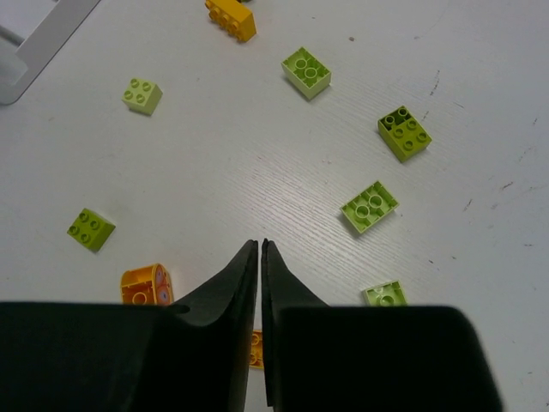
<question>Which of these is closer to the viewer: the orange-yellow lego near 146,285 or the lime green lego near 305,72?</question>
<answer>orange-yellow lego</answer>
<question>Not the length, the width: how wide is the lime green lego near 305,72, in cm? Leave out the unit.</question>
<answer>5.1</answer>
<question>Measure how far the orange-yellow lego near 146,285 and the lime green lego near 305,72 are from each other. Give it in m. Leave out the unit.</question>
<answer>0.271</answer>
